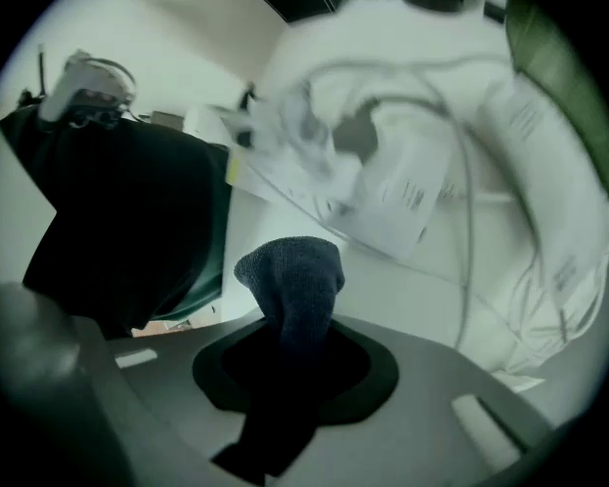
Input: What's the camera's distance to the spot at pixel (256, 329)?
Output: 72mm.
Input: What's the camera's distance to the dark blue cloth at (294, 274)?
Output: 78mm.
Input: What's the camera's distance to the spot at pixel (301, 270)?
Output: 79mm.
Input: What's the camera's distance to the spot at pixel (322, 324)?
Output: 72mm.
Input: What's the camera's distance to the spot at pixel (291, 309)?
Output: 73mm.
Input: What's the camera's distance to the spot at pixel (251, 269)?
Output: 87mm.
